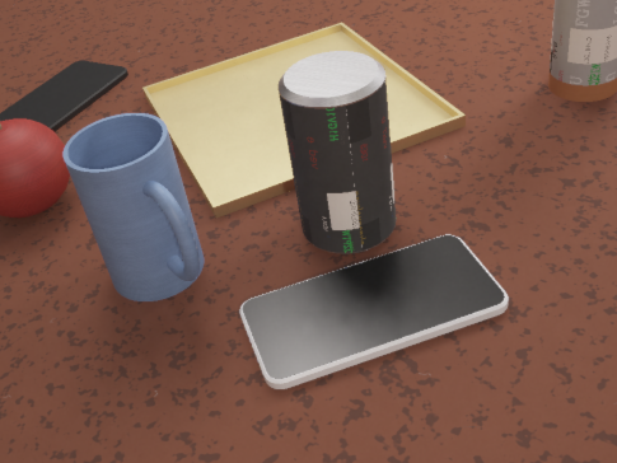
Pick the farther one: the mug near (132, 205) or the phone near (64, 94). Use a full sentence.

Of the mug near (132, 205) and the phone near (64, 94), the camera is farther from the phone.

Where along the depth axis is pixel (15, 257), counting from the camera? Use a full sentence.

Seen from the camera, pixel (15, 257) lies at a depth of 556 millimeters.

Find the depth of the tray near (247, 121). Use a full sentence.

The range from the camera to the tray near (247, 121) is 659 millimeters.

